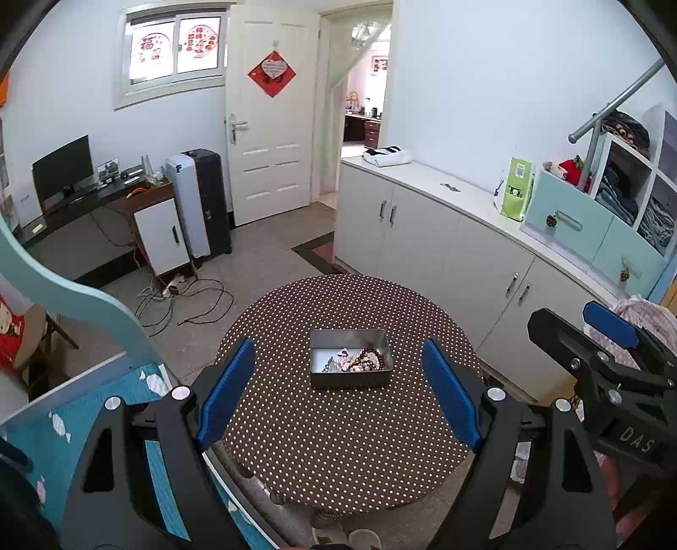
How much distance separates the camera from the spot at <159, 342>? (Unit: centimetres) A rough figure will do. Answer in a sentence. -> The spot at <159, 342> sits about 118cm away.
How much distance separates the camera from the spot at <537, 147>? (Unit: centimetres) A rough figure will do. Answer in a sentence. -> The spot at <537, 147> sits about 93cm away.
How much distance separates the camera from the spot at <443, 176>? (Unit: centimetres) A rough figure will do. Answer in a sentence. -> The spot at <443, 176> sits about 138cm away.
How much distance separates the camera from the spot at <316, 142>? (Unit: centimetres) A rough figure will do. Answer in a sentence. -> The spot at <316, 142> sits about 226cm away.
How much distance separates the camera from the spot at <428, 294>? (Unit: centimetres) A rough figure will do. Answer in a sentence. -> The spot at <428, 294> sits about 133cm away.
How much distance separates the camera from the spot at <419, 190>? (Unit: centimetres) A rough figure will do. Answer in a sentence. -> The spot at <419, 190> sits about 113cm away.
